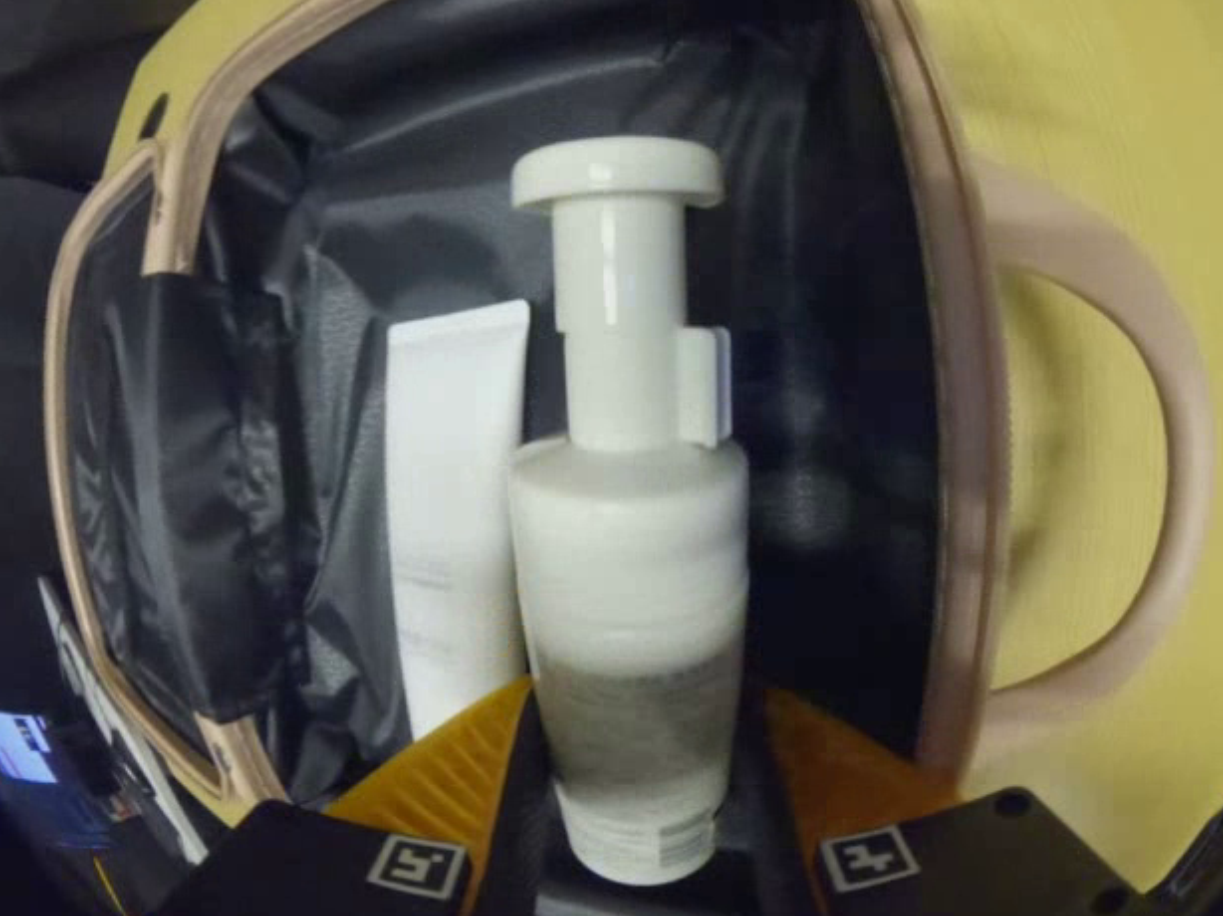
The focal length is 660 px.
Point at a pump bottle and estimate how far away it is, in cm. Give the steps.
Location: (630, 606)
Edges: (508, 510), (747, 510)
Apparent size = 747 - 508 = 239 px
Actual size: about 3.7 cm
Depth = focal length * actual size / apparent size = 660 * 3.7 / 239 = 10.2 cm
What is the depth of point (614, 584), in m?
0.095
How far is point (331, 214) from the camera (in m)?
0.221
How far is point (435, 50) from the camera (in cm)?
17.5
